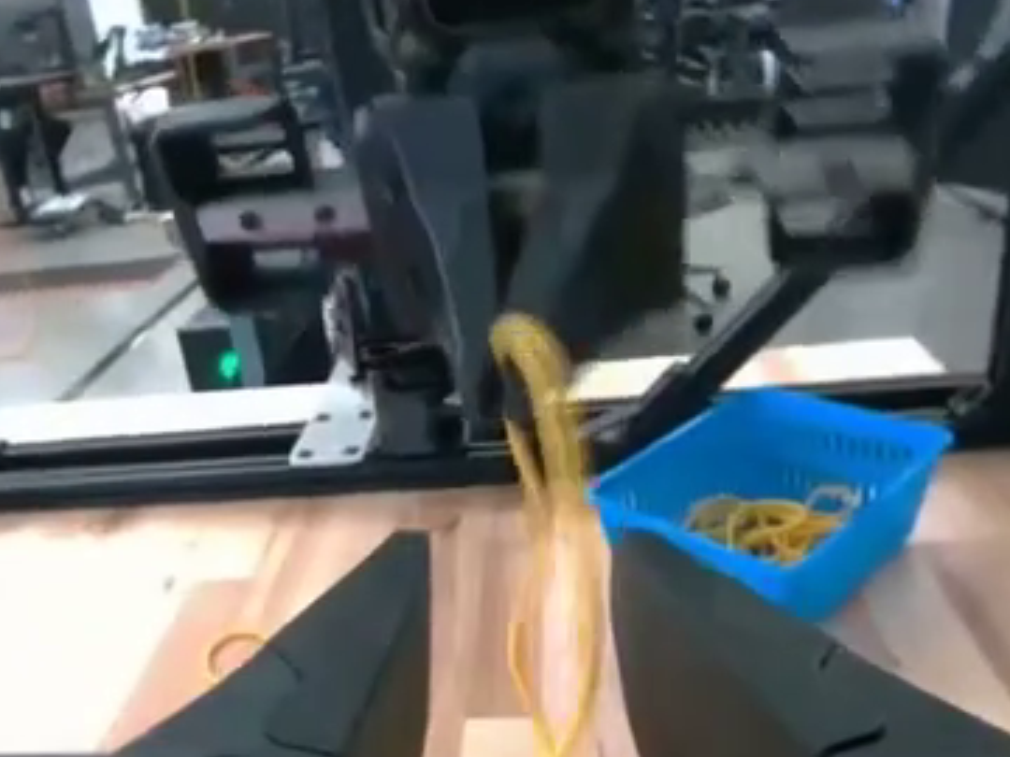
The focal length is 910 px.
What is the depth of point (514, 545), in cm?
50.6
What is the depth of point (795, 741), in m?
0.062
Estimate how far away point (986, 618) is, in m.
0.403
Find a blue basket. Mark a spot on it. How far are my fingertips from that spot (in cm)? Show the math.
Where the fingertips would meet: at (533, 575), depth ≈ 11.0 cm
Blue basket: at (775, 441), depth ≈ 51.0 cm
Forward = object depth - fingertip depth = 51.0 - 11.0 = 40.0 cm
Right of the fingertips ≈ 17.3 cm
Down from the fingertips ≈ -0.5 cm
Straight-line distance = √(forward² + right² + down²) = √(40.0² + 17.3² + (-0.5)²) = 43.6 cm
